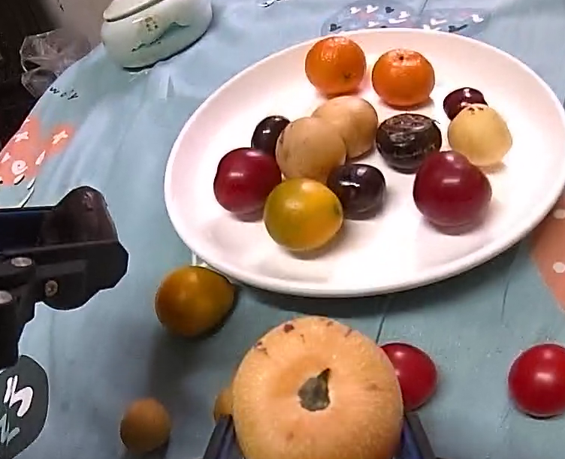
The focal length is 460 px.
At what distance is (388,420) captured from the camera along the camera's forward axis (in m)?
0.098

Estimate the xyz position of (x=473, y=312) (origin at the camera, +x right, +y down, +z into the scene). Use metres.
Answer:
(0.092, 0.038, 0.208)

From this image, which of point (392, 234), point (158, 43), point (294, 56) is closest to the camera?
point (392, 234)

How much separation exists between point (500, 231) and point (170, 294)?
17.4 cm

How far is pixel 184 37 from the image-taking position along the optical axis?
0.500 m

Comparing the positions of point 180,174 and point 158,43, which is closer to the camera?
point 180,174

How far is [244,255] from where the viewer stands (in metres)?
0.261

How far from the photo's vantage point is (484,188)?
0.213 metres

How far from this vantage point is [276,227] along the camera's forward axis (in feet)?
0.789

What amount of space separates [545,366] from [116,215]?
30.4 centimetres

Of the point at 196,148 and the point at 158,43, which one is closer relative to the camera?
the point at 196,148

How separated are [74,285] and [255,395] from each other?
0.261 feet

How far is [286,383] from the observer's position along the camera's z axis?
0.104 meters

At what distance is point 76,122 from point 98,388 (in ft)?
1.083

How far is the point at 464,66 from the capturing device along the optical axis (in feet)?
1.030

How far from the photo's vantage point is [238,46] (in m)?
0.472

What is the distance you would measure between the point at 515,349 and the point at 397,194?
114mm

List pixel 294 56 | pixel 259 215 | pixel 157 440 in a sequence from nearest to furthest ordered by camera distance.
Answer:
pixel 157 440 → pixel 259 215 → pixel 294 56

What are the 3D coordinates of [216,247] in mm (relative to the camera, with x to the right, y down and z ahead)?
(-37, 10, 260)

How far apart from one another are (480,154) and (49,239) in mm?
223

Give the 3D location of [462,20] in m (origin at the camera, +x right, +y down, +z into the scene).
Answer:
(0.167, -0.211, 0.396)

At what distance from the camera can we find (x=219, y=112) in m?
0.346

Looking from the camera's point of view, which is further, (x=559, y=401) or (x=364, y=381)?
(x=559, y=401)
